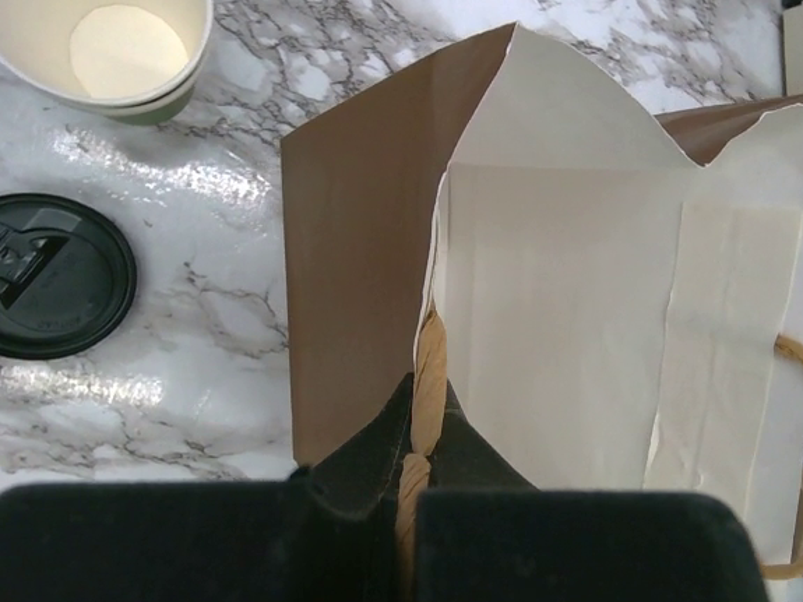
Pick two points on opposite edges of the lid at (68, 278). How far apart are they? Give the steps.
Actual span ≈ 8.9 cm
Edges: (68, 200), (68, 355)
Span in the image = 355 - 200 = 155 px
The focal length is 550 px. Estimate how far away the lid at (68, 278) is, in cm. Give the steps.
Distance from the camera = focal length * actual span / span in the image = 550 * 8.9 / 155 = 31.6 cm
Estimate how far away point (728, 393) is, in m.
0.277
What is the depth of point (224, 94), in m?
0.345
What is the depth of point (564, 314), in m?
0.276
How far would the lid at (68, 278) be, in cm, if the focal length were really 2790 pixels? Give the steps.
Distance from the camera = focal length * actual span / span in the image = 2790 * 8.9 / 155 = 160.2 cm
